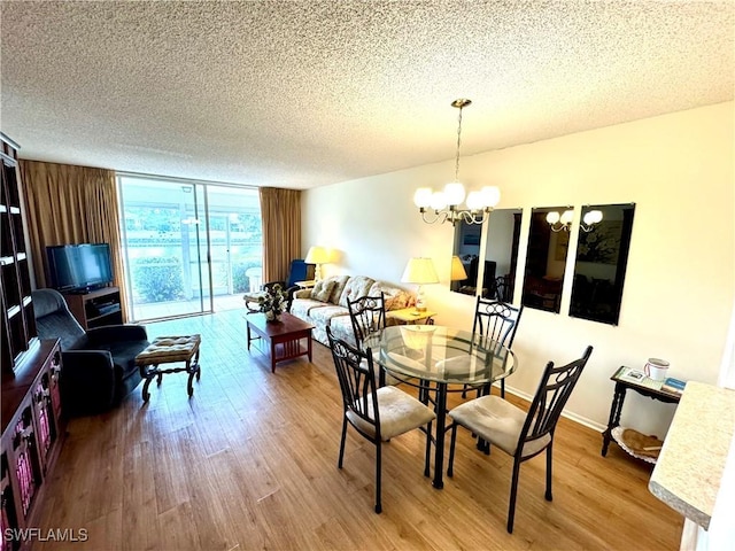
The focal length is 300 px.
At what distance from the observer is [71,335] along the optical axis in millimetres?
2922

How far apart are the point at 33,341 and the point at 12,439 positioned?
3.17ft

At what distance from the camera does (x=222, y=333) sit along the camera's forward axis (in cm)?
468

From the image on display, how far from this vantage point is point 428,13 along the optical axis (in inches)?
47.4

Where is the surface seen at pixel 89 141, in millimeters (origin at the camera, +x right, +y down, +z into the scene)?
(-2829, -1359, 3059)

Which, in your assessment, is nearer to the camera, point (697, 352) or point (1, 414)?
point (1, 414)

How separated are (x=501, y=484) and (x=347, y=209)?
4.38 m

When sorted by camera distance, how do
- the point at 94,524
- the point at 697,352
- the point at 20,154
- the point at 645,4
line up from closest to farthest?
the point at 645,4 → the point at 94,524 → the point at 697,352 → the point at 20,154

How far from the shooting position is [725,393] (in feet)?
4.95

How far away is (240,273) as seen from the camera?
6.48 m

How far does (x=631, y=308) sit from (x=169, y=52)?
345 centimetres

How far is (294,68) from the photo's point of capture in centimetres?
164

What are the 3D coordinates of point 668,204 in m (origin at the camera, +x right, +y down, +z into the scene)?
(2.15, -0.50, 2.15)

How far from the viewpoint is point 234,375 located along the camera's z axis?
3330 mm

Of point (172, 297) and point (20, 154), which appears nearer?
point (20, 154)

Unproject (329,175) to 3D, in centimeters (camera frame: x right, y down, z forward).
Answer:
(-60, -157, 470)

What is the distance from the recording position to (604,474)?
2072 mm

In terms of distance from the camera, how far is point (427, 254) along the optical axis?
3920 millimetres

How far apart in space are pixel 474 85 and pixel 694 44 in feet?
3.10

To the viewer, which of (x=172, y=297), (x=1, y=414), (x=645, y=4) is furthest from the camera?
(x=172, y=297)

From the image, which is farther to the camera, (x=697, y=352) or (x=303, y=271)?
(x=303, y=271)

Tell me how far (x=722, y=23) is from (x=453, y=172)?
94.2 inches

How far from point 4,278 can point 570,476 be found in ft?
12.5
